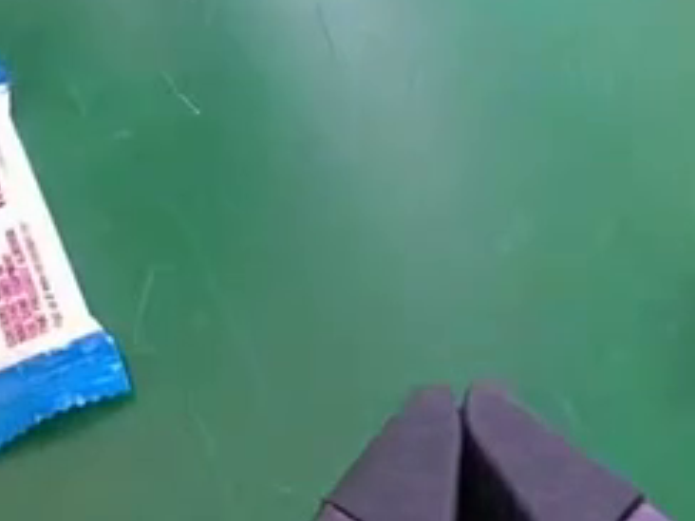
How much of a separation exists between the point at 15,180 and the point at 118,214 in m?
0.023

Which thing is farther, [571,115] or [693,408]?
[571,115]

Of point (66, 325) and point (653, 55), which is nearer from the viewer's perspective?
point (66, 325)

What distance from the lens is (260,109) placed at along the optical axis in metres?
0.217

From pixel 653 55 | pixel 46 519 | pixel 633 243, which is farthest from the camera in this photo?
pixel 653 55

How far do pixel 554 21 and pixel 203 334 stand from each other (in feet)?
0.377

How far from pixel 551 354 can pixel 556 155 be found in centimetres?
4.9

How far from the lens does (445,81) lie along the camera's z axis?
21.9cm

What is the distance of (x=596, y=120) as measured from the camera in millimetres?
211

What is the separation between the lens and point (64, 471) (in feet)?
0.579

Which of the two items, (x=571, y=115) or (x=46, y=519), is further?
(x=571, y=115)

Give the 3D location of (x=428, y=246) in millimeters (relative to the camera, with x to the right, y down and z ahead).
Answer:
(17, -3, 197)

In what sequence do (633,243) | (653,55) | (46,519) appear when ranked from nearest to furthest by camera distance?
(46,519)
(633,243)
(653,55)

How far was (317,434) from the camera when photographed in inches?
6.99

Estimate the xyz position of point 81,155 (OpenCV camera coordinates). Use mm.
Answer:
(-61, -24, 214)

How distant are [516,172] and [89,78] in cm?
10.5

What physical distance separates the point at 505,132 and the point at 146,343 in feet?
0.302

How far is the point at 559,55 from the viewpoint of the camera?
221mm

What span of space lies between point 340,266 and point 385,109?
0.043 meters

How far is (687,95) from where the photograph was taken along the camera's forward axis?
21.3 cm

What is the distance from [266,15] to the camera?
0.233 metres

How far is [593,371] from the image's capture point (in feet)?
0.593

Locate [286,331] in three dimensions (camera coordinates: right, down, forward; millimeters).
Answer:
(-12, 14, 189)
